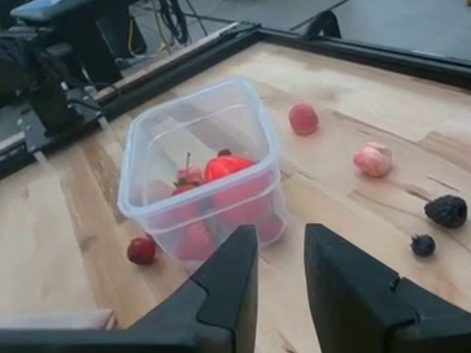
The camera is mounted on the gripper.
Question: How far in front of the tool tip does the dark berry located at <444, 209> sit along the approach axis, ignoring sideways offset? Use mm. Digits only.
Answer: 167

Question: How far in front of the tool tip does the strawberry located at <196, 248> sit along the approach axis, ignoring sideways offset? Use mm. Digits only.
Answer: 183

Question: Please give the horizontal and the vertical move that line up the jaws with the strawberry located at <196, 248>. Use mm.
Answer: left 44 / down 115

Question: Looking at the image, how far left or right of the fingertips is the dark berry located at <444, 209>? Use mm.
Answer: right 131

